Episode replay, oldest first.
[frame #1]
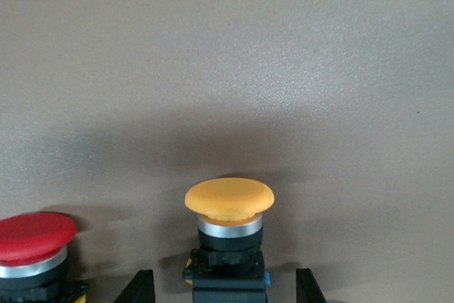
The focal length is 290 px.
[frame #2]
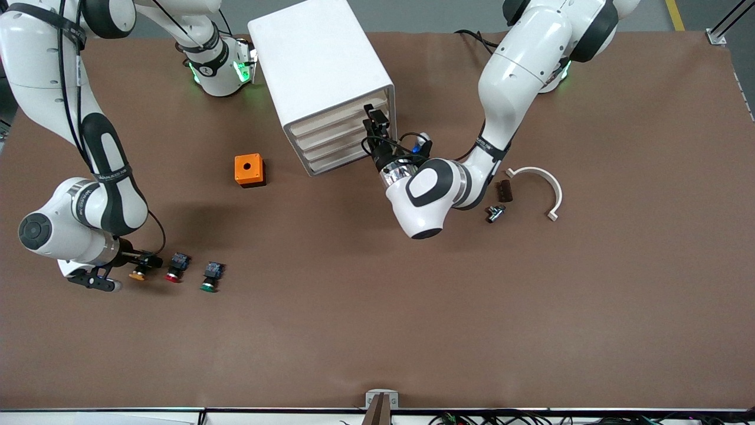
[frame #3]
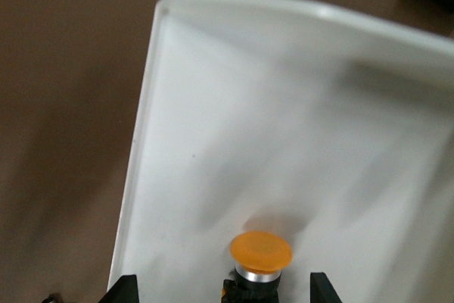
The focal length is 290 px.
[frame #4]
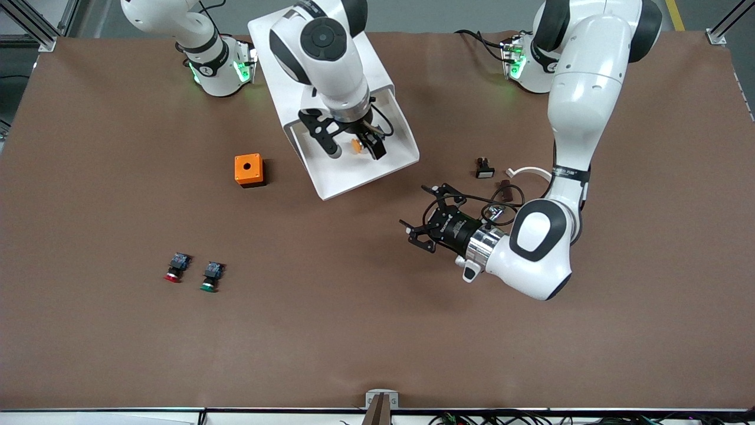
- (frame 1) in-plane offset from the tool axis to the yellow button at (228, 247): Right by 0 centimeters, up by 3 centimeters
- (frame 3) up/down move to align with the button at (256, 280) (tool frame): Down by 1 centimeter
